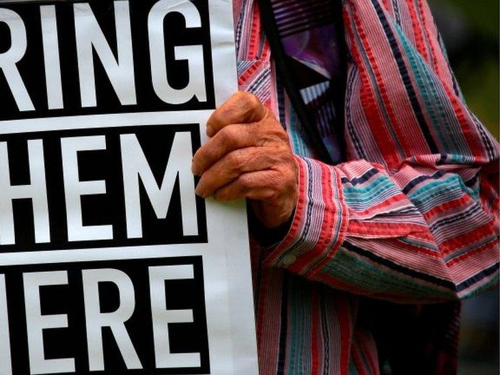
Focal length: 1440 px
<question>What's the depth to the shirt cuff at <313, 220>? (in m) Number only.</question>
<answer>1.34</answer>
